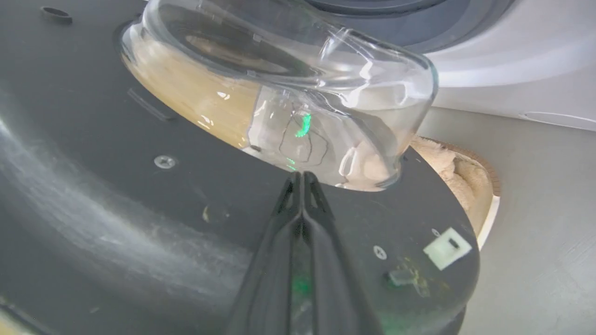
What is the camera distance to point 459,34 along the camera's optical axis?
0.733 ft

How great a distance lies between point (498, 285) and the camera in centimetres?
45.2

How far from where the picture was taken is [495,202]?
353mm

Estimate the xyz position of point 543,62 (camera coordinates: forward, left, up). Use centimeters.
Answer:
(20.3, -23.2, 9.7)

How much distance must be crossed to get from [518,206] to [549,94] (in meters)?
0.274

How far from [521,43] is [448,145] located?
0.230 m

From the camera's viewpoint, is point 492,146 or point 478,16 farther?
point 492,146

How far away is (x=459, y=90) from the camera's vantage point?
1.133ft

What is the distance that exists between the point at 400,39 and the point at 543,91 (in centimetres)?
18.0

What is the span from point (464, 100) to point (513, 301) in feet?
1.342

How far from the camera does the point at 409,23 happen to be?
272 mm

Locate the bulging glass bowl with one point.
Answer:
(279, 79)

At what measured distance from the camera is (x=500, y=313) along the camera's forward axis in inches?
17.47

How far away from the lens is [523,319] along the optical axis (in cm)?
41.5

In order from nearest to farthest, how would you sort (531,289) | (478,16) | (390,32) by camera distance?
(478,16), (390,32), (531,289)

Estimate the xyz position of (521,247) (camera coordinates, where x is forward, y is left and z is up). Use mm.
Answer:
(428, -439, -162)

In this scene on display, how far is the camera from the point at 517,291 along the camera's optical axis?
427 mm

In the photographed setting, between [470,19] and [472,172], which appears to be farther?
[472,172]
